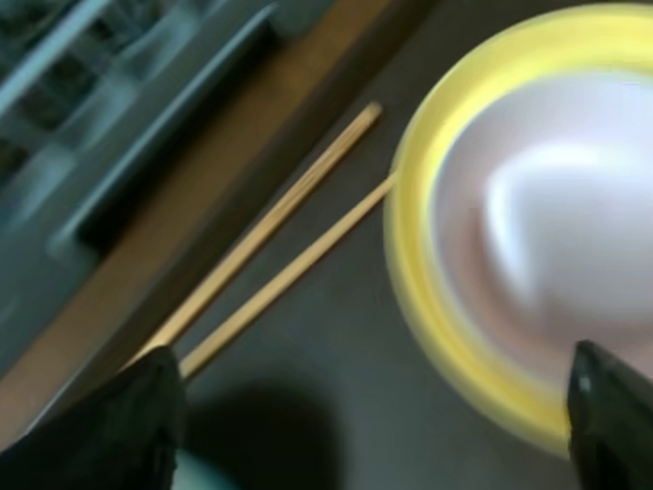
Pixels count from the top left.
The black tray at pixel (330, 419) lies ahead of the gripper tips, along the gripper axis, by 107 millimeters.
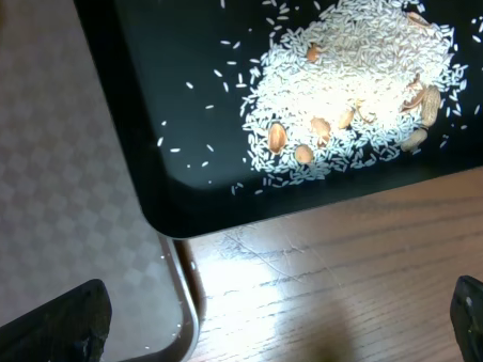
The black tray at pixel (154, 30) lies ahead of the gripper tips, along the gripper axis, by 185 millimeters.
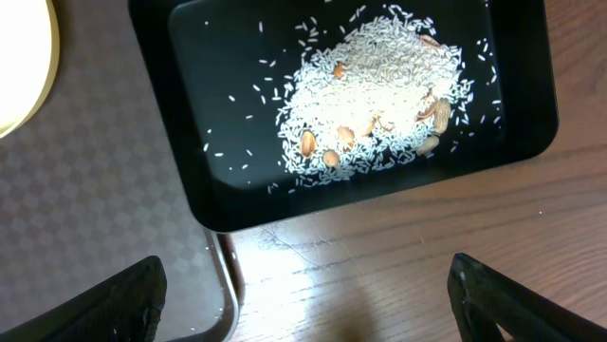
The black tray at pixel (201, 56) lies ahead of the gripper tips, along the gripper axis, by 187 millimeters.
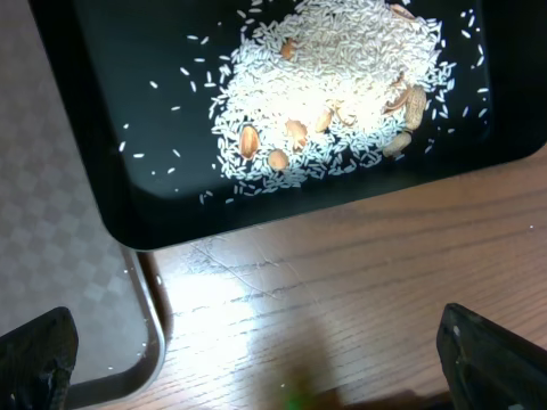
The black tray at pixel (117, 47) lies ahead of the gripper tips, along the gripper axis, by 180 millimeters.
